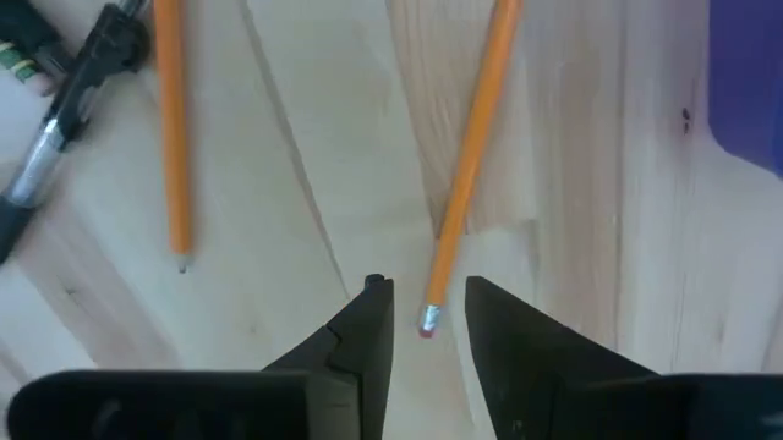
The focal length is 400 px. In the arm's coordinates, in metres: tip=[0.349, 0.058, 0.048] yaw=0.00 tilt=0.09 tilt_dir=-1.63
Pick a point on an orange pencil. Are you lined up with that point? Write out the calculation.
Orange pencil: pixel (491, 97)
Where the gripper would land: (420, 205)
Offset right in the image ≈ 0.024 m
Offset up in the image ≈ 0.043 m
Image right, in the arm's axes = (cos(yaw), sin(yaw)) = (cos(0.00), sin(0.00)) = (1.000, 0.000)
Image up, in the arm's axes = (-sin(yaw), cos(yaw)) = (0.000, 1.000)
Move = offset right × image right + offset up × image up = 0.024 × (1.000, 0.000) + 0.043 × (0.000, 1.000) = (0.024, 0.043) m
Target = tip + move = (0.349, 0.058) + (0.024, 0.043) = (0.373, 0.101) m
Distance to move = √(0.024² + 0.043²) = 0.049 m
Lined up (within 0.02 m)? 0.049 ≥ 0.02, so no
